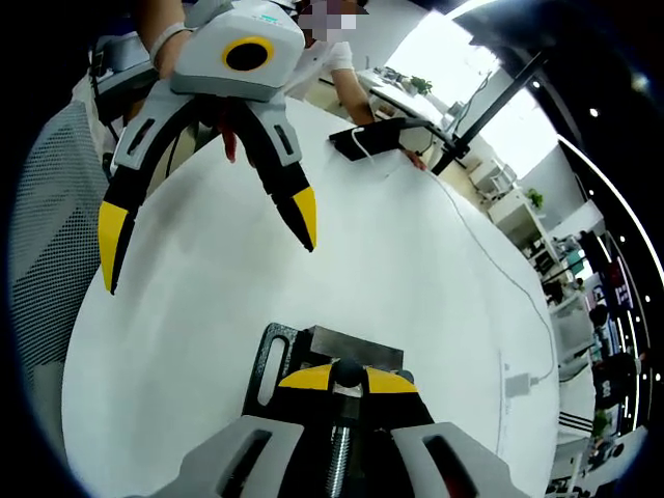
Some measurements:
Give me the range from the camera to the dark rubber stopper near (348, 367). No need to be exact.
It's roughly 0.12 meters from the lens.

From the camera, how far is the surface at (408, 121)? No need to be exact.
0.31 meters from the camera.

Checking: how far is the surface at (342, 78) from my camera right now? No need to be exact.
Roughly 0.54 meters.

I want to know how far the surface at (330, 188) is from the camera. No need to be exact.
I'd say 0.30 meters.

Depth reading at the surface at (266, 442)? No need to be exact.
0.05 meters.

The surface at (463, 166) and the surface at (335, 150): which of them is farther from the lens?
The surface at (463, 166), I'd say.

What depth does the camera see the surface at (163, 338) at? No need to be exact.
I'd estimate 0.12 meters.

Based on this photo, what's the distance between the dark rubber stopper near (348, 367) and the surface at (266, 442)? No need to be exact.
0.08 meters

